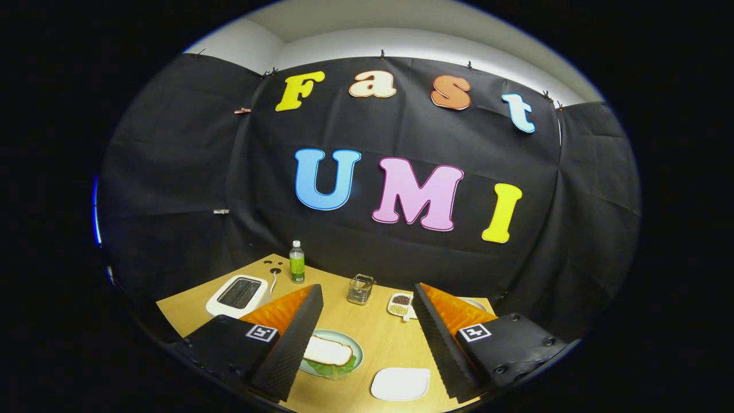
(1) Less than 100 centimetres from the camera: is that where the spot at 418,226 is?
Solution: Yes
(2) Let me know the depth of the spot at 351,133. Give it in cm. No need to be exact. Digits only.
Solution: 79
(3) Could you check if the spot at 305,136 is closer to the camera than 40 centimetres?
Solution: No
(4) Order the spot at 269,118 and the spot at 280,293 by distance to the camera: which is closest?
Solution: spot at 280,293
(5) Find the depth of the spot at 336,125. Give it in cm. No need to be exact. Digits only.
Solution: 80
